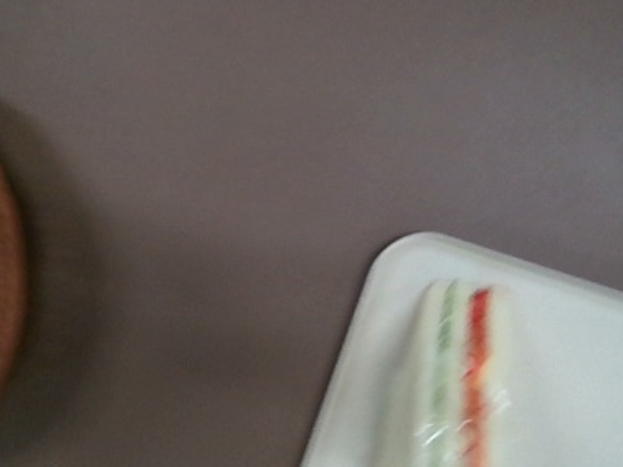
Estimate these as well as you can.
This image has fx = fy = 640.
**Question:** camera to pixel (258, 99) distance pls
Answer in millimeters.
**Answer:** 420 mm

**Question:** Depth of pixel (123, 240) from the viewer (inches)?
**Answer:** 17.1 in

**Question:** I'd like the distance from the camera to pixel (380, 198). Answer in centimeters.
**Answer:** 41.8 cm

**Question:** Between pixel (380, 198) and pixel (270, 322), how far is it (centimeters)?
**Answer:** 11.0 cm

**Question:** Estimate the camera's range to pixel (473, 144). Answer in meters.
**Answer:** 0.410 m

